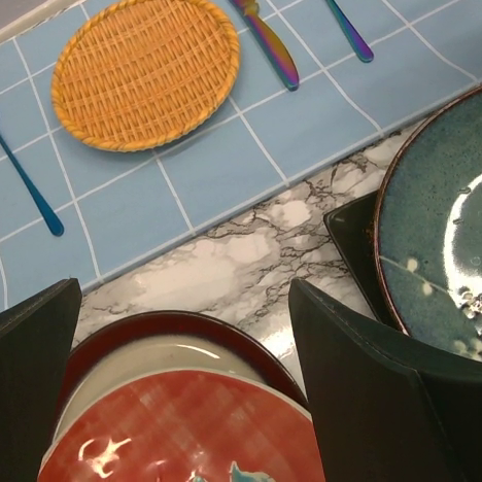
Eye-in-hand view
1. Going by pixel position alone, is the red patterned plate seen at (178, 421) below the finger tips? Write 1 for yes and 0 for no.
1
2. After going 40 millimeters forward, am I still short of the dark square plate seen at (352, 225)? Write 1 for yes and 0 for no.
1
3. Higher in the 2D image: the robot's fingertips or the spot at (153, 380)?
the robot's fingertips
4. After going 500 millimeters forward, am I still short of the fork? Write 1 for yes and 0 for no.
0
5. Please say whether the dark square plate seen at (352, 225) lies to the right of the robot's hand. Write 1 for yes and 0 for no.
1
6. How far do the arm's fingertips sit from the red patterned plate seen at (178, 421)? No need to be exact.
138 millimeters
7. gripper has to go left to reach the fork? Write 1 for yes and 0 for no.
1
